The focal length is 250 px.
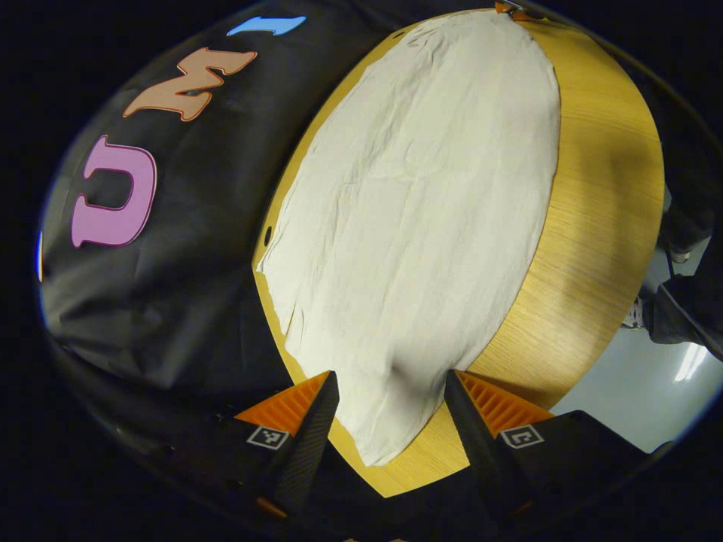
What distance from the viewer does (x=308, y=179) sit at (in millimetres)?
395

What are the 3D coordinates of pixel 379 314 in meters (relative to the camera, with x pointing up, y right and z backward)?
(-0.037, 0.013, -0.179)

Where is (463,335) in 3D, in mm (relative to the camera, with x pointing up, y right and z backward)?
(-42, 57, -123)

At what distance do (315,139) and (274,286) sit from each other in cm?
33.8

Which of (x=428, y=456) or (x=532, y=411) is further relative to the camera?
(x=428, y=456)

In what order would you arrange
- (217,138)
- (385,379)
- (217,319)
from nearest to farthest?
(385,379) < (217,138) < (217,319)

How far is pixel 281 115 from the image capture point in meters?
0.52

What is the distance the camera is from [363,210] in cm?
21.8

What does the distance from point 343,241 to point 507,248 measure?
0.16 m

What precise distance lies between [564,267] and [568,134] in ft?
0.31

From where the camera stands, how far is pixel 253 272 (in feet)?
2.15

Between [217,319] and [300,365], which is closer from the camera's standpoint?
[300,365]

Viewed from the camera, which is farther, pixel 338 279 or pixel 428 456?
pixel 338 279

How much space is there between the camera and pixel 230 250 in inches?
24.04

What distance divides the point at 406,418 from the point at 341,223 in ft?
0.70

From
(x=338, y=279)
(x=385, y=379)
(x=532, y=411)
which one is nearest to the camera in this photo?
(x=532, y=411)

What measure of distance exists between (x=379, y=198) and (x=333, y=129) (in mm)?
276

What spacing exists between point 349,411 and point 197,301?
1.943 feet

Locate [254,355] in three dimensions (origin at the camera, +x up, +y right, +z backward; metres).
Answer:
(-0.294, -0.343, -0.663)

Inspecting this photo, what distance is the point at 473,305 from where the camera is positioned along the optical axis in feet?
0.40

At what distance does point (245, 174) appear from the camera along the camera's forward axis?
1.804ft

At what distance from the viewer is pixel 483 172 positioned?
123 millimetres

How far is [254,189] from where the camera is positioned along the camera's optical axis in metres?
0.59
